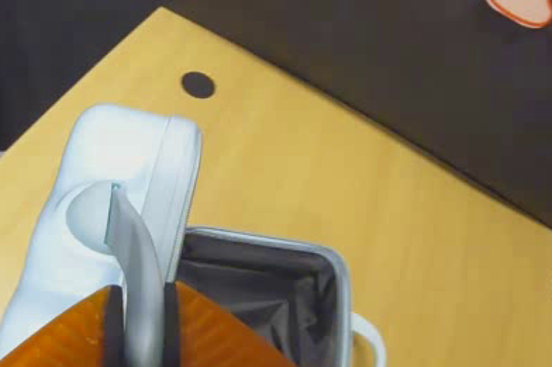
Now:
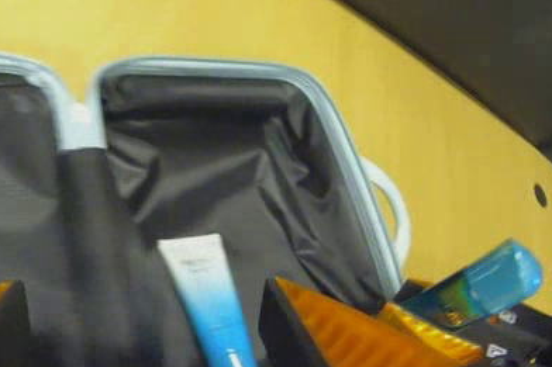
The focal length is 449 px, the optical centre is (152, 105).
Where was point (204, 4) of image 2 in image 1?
[259, 153]
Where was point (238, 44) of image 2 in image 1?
[287, 190]
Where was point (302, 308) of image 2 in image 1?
on the gripper
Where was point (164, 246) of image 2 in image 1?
out of view
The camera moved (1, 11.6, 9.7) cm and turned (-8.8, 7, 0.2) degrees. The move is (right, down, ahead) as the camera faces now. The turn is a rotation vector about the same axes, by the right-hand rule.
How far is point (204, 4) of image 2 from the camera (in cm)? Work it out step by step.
Same point in image 1: (259, 153)
Lens distortion: too large to triangulate
Estimated depth ≈ 52.0 cm
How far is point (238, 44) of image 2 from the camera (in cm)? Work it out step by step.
Same point in image 1: (287, 190)
Lens distortion: too large to triangulate
Estimated depth ≈ 49.7 cm
